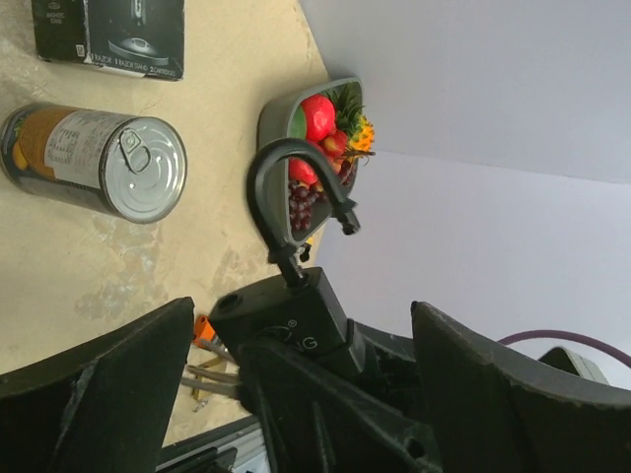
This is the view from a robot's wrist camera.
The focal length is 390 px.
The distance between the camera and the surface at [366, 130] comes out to 76.7 centimeters.
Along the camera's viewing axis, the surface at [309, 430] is 15.8 centimeters out.
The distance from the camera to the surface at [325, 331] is 15.6 centimeters.
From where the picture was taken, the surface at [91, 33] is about 26.3 centimeters away.
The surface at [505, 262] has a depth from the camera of 88.3 centimeters.
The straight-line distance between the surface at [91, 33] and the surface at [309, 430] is 29.0 centimeters.
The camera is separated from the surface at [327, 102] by 62.2 centimeters.
